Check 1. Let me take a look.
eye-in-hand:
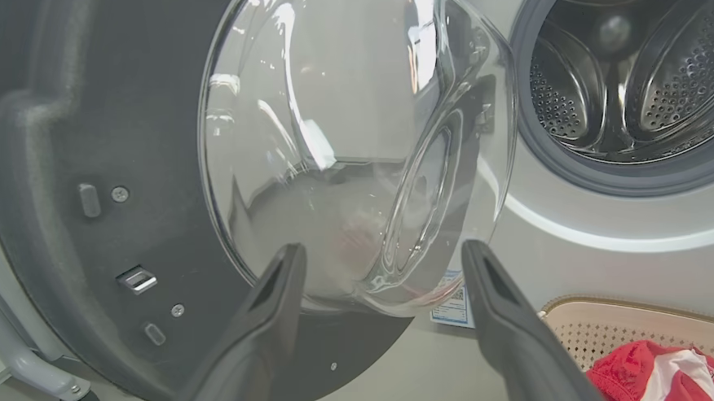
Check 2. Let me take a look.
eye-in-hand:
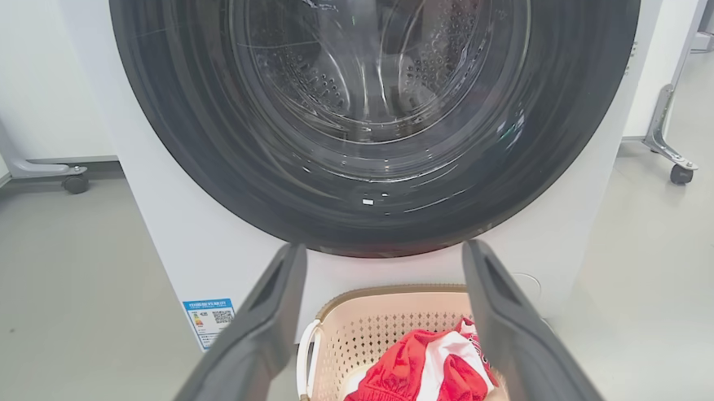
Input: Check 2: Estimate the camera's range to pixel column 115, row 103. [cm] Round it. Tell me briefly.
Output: Roughly 43 cm from the viewpoint.
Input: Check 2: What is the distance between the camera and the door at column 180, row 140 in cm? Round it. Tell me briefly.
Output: Roughly 42 cm.
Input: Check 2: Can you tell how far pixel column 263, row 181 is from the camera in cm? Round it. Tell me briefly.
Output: 44 cm from the camera.
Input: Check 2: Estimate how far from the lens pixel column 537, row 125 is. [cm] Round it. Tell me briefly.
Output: 41 cm, roughly.
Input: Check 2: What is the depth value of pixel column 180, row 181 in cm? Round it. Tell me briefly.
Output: It's about 48 cm away.
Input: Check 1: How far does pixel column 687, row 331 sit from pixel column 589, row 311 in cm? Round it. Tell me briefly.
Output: Just about 12 cm.
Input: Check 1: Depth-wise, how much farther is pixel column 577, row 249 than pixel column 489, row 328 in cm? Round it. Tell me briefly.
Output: Depth difference is 49 cm.
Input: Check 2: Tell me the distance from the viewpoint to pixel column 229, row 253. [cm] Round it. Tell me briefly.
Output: The depth is 54 cm.
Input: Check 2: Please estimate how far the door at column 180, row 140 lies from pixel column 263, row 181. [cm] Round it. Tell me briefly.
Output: Best guess: 9 cm.
